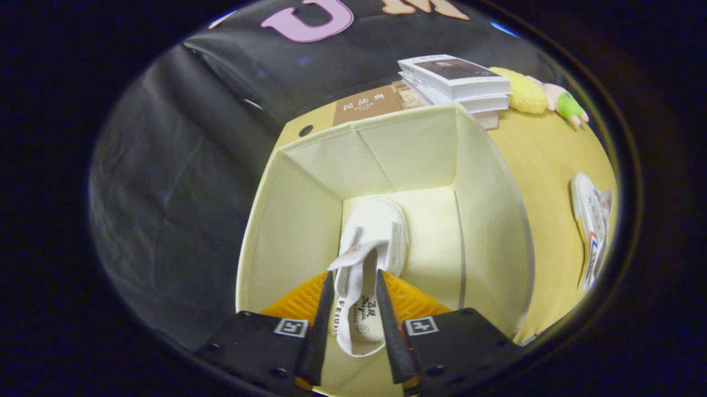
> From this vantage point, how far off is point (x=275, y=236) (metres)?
about 0.164 m
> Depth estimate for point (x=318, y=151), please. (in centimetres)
about 17.8 cm
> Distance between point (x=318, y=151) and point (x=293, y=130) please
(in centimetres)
about 49.8 cm
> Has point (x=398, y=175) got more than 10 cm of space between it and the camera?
yes
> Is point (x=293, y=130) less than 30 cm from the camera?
no
